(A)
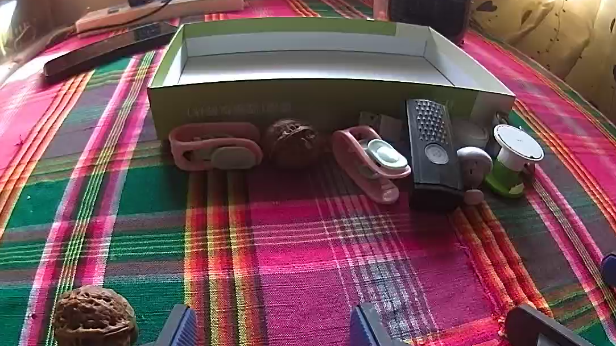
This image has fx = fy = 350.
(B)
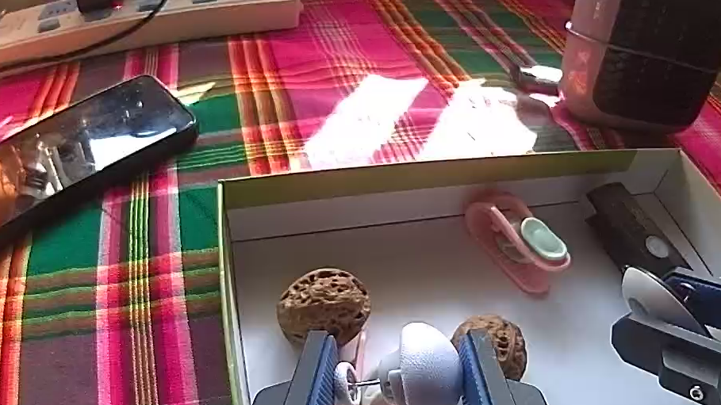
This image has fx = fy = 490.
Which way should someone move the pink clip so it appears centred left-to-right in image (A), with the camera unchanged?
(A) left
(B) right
B
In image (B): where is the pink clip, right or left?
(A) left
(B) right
B
